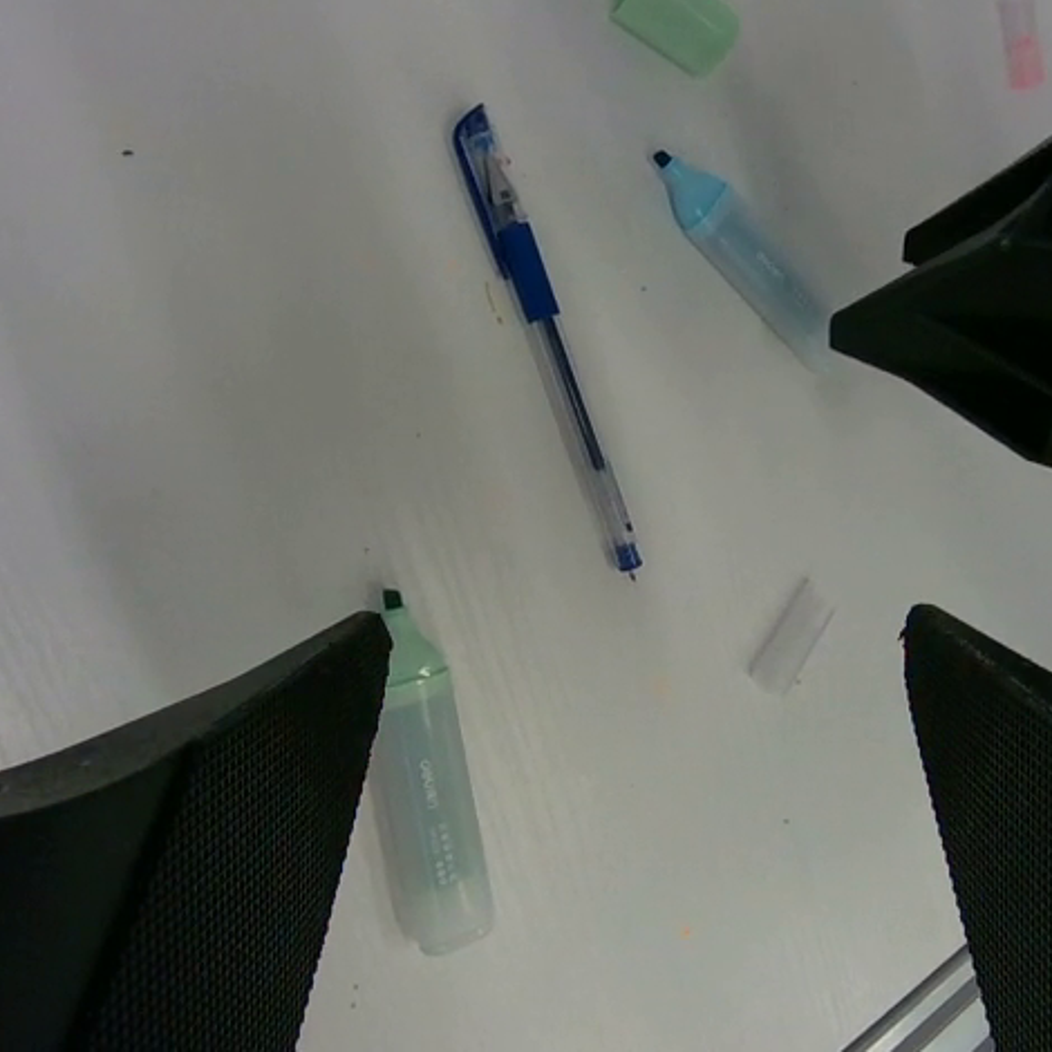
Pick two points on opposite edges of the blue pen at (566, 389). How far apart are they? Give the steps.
Actual size ≈ 14.8 cm
Opposite edges: (464, 116), (635, 571)
Size in pixels = √((635 − 464)² + (571 − 116)²) = 486 px
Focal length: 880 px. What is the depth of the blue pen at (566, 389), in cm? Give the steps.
Distance from the camera = focal length × actual size ÷ size in pixels = 880 × 14.8 ÷ 486 = 26.8 cm
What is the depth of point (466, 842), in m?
0.254
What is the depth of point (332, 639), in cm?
12.7
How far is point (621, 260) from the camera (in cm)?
29.2
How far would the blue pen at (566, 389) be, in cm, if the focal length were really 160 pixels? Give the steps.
Distance from the camera = focal length × actual size ÷ size in pixels = 160 × 14.8 ÷ 486 = 4.9 cm
